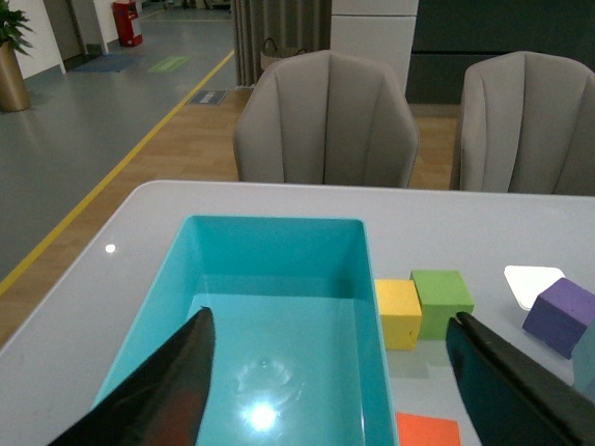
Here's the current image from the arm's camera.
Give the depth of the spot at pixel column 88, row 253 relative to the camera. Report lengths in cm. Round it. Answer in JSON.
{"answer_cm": 66}
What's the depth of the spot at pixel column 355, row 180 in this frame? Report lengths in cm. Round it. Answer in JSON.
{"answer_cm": 98}
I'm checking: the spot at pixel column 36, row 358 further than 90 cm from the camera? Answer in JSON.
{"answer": false}
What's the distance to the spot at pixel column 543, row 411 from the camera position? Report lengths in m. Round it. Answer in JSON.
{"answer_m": 0.07}
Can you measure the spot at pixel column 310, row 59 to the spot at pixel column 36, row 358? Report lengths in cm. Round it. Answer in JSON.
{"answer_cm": 77}
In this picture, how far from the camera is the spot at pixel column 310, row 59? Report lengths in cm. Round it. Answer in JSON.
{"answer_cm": 93}
